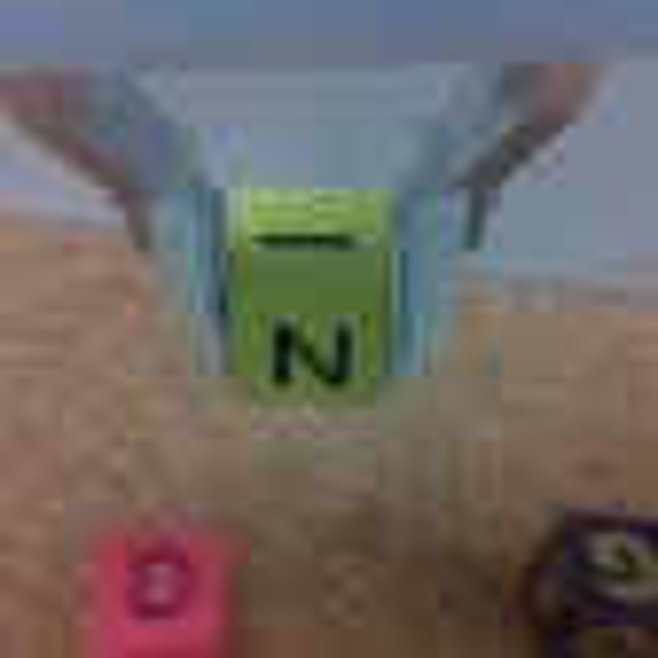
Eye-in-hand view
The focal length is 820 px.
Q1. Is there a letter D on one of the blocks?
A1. Yes, there is a letter D on one of the blocks.

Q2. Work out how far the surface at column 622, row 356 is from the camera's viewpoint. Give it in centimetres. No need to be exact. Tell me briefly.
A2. 35 centimeters from the camera.

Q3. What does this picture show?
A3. A gripper holds a green lettered block above a tan surface, with a pink block and a dark purple block nearby.

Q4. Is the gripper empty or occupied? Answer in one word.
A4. Occupied

